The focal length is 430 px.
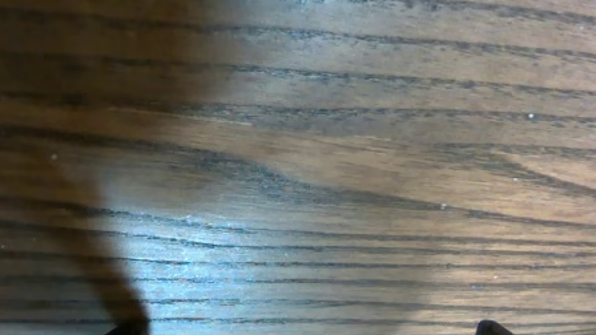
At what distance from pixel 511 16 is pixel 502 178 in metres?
0.037

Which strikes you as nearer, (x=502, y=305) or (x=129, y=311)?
(x=129, y=311)

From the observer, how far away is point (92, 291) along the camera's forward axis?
88 mm

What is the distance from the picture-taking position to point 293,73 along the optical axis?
0.079 meters

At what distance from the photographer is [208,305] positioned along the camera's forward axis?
9.7cm

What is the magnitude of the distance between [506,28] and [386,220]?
0.047 meters

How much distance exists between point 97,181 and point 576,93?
10.3 cm

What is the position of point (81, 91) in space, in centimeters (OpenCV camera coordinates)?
(-3.5, -1.2, 7.2)

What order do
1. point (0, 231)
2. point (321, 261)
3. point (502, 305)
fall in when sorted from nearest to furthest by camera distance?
1. point (0, 231)
2. point (321, 261)
3. point (502, 305)

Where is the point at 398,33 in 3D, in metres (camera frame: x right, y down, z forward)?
(0.019, -0.025, 0.081)

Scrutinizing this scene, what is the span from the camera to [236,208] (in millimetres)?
88

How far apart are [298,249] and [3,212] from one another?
57 mm

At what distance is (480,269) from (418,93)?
0.056 m

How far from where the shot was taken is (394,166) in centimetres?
9.4

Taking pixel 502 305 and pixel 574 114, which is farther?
pixel 502 305

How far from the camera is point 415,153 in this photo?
0.307 ft

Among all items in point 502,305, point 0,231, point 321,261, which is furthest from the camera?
point 502,305

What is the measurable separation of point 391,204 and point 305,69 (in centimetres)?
3.7

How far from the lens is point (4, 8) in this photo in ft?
0.211

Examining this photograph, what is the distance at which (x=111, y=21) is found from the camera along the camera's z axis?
69mm

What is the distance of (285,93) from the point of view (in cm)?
8.1

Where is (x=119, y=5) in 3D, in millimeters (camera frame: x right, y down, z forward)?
(-28, -25, 68)

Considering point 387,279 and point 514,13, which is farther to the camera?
point 387,279
